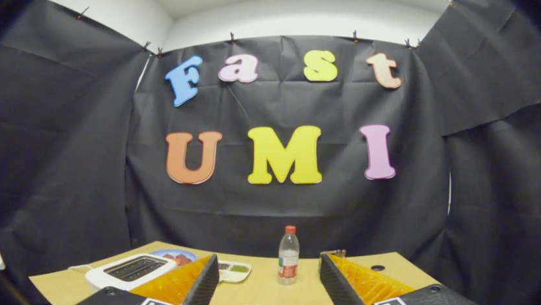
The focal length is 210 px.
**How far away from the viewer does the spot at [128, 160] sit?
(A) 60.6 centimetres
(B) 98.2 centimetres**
(B) 98.2 centimetres

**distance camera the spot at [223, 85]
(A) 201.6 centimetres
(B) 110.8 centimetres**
(B) 110.8 centimetres

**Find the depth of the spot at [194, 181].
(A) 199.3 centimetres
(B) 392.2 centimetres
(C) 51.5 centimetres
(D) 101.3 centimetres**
(D) 101.3 centimetres

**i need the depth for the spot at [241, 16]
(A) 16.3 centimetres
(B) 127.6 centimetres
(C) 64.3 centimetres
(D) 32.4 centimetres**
(B) 127.6 centimetres

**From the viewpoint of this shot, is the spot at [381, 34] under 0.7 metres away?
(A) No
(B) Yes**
(A) No

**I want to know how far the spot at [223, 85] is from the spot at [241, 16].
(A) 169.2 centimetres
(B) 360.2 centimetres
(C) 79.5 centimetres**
(C) 79.5 centimetres

